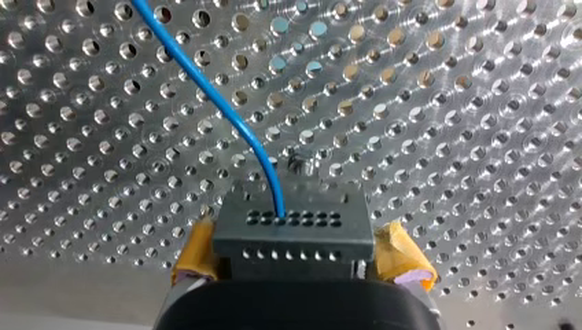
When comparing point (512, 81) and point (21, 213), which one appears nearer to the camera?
point (512, 81)

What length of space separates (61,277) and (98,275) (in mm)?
29

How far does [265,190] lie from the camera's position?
0.402 feet

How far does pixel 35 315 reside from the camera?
1.089 feet

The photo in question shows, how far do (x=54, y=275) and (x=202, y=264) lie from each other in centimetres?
25.2

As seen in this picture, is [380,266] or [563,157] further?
[563,157]

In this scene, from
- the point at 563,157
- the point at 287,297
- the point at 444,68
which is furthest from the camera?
the point at 563,157

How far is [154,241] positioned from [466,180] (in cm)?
21.0

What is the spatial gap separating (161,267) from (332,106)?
171mm

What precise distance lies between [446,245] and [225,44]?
7.47 inches

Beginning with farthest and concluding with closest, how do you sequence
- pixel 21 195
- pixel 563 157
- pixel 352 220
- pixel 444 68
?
pixel 21 195, pixel 563 157, pixel 444 68, pixel 352 220

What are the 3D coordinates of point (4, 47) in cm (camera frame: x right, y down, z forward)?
(-15.7, -7.0, 22.5)

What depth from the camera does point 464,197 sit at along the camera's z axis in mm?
259

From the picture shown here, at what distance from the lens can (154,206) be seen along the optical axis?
27.4 cm

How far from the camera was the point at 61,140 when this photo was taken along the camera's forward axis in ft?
0.828

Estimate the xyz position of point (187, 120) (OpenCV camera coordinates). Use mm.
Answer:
(-62, -33, 242)

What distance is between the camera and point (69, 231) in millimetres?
287

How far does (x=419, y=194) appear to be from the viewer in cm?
25.9

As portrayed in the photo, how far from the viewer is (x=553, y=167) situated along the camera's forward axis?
24.6 cm

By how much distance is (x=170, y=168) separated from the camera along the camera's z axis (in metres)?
0.259

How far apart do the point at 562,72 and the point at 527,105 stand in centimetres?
2.3

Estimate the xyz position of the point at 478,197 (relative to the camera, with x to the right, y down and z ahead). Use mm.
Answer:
(116, 13, 259)

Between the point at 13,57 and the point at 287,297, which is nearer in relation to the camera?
the point at 287,297
